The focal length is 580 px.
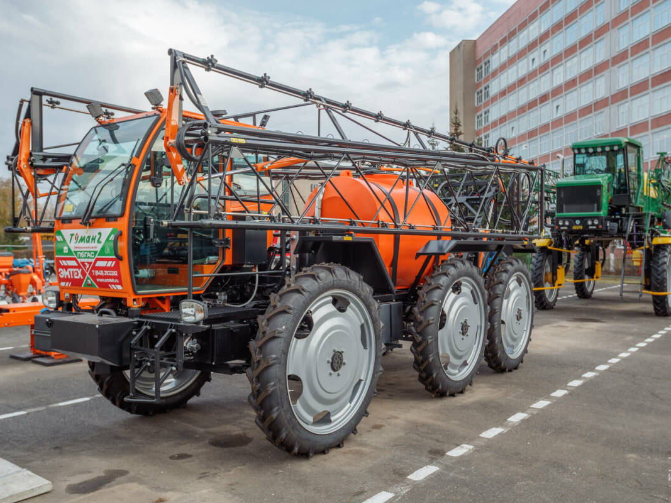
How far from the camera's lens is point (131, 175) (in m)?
4.84

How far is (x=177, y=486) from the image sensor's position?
4.11 metres

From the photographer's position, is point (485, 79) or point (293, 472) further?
point (485, 79)

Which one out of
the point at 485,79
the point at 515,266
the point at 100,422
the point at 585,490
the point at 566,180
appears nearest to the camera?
the point at 585,490

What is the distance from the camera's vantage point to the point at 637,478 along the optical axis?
4.18m

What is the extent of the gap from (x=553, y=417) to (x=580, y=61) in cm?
4441

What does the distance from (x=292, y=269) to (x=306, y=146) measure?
1329mm

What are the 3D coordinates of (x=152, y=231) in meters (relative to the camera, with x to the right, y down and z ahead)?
(-1.55, -0.17, 4.95)

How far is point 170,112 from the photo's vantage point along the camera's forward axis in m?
4.58

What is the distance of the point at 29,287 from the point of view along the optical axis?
13957mm

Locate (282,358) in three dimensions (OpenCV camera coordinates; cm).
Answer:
(-39, 78, 425)

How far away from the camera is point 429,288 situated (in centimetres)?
612

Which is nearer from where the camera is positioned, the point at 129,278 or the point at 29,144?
the point at 129,278

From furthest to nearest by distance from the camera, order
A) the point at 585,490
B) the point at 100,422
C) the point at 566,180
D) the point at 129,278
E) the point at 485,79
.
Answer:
the point at 485,79, the point at 566,180, the point at 100,422, the point at 129,278, the point at 585,490

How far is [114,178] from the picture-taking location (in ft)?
16.4

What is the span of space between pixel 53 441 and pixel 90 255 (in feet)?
5.63

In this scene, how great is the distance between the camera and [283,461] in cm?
456

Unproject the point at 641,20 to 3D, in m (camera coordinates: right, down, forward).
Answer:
(19.80, -14.94, 36.93)

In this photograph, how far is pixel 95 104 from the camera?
549 cm

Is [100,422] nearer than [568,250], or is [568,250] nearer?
[100,422]

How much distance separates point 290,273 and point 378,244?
989 mm

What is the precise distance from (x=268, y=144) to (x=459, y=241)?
292cm

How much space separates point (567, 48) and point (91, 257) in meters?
47.7
